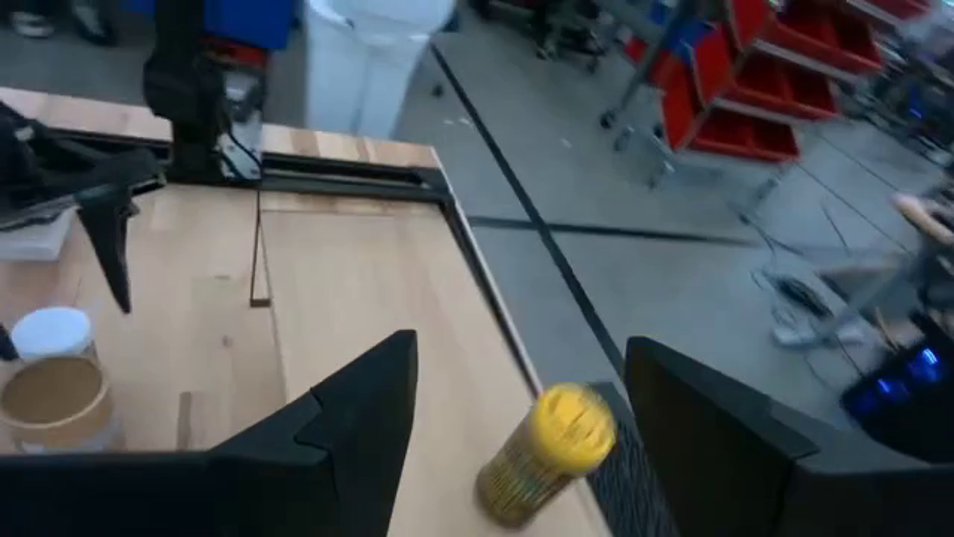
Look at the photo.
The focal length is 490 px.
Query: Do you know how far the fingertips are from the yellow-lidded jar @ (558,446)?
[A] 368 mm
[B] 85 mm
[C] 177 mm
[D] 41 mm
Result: C
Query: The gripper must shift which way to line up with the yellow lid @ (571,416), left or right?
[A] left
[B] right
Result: B
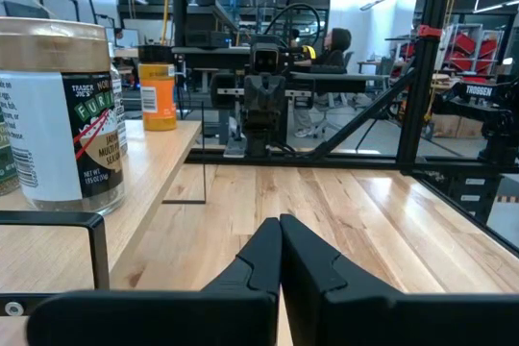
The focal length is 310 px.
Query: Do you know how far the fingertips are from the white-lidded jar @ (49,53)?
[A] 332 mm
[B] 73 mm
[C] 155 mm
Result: C
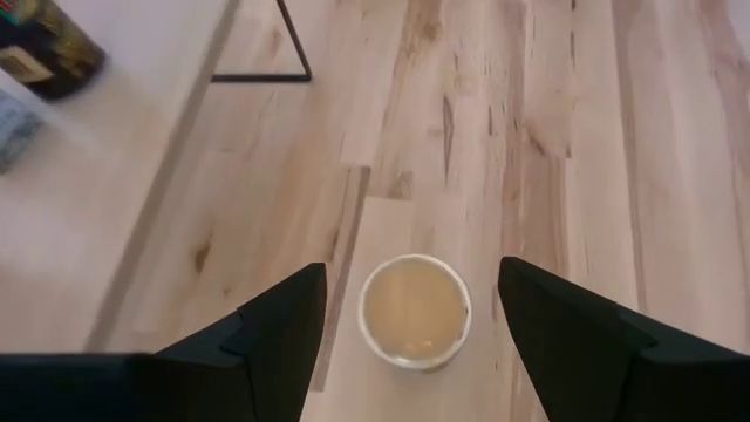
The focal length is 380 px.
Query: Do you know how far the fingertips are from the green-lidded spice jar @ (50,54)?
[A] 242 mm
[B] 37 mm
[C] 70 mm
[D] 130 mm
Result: A
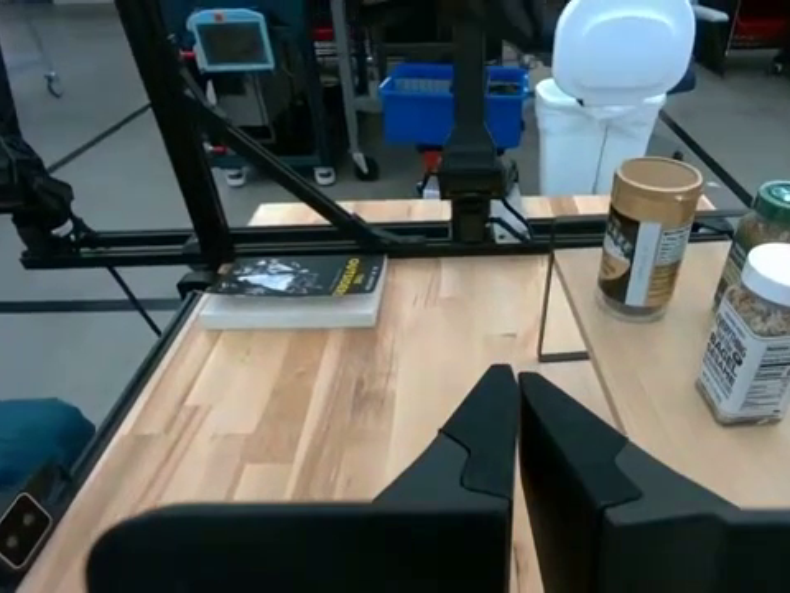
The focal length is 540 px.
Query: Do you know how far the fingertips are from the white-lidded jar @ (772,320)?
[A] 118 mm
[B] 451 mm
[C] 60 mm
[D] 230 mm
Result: D
